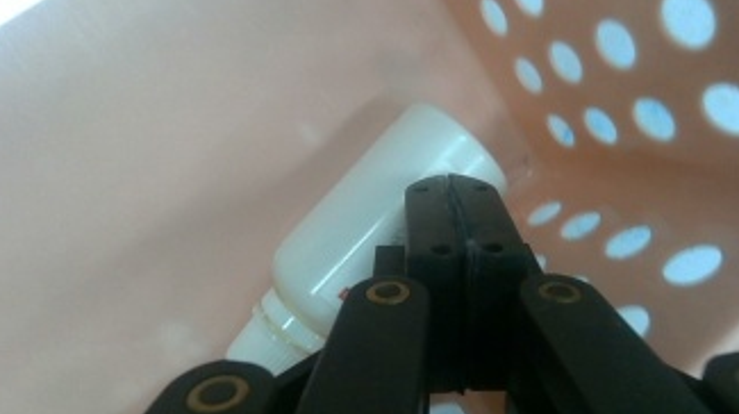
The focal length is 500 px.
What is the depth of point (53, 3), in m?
0.106
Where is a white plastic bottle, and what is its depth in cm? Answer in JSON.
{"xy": [426, 146], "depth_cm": 10.5}
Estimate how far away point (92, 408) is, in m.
0.126
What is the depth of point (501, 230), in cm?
8.3
